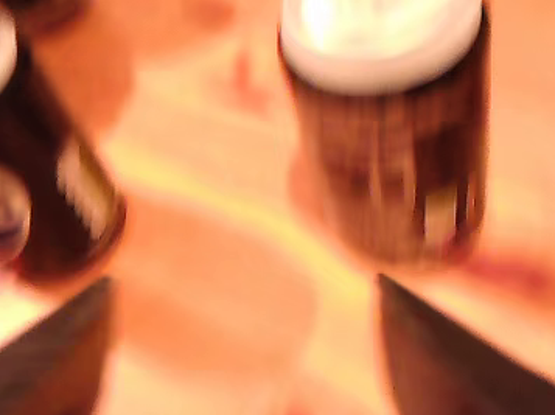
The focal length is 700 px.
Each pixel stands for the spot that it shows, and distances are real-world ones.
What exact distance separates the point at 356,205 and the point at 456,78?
61mm

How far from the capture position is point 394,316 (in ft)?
0.40

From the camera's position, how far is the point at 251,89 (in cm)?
35.4

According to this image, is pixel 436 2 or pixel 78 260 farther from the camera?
pixel 78 260

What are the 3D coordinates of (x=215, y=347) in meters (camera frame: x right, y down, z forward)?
(-0.024, 0.053, 0.273)

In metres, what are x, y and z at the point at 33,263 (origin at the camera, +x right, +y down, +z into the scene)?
(-0.100, 0.023, 0.285)

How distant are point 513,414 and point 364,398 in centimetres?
16.8

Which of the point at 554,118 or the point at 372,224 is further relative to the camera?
the point at 554,118

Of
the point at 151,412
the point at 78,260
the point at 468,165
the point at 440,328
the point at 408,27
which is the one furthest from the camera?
the point at 78,260

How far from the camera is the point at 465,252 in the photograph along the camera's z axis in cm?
27.6

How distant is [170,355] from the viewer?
0.28 metres

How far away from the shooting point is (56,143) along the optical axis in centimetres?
25.8

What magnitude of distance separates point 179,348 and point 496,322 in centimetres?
11.7

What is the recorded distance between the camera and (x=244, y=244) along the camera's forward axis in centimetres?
29.9

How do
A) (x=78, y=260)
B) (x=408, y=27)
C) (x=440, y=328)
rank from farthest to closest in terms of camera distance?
(x=78, y=260) > (x=408, y=27) > (x=440, y=328)

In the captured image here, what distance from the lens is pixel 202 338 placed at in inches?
10.88

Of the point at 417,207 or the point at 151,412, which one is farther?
the point at 151,412

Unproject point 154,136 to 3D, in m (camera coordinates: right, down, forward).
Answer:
(-0.062, -0.036, 0.349)

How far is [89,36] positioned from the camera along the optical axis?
1.347 ft

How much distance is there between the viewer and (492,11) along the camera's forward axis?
35.0 centimetres

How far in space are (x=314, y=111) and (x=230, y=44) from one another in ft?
0.60

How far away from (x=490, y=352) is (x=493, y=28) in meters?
0.27

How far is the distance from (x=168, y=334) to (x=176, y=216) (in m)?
0.06
